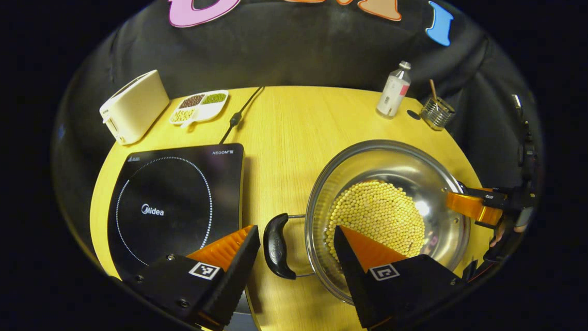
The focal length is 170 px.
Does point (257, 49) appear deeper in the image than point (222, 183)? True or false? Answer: true
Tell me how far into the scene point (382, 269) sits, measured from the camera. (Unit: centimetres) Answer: 6.3cm
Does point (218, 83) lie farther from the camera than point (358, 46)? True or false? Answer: true
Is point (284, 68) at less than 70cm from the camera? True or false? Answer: true
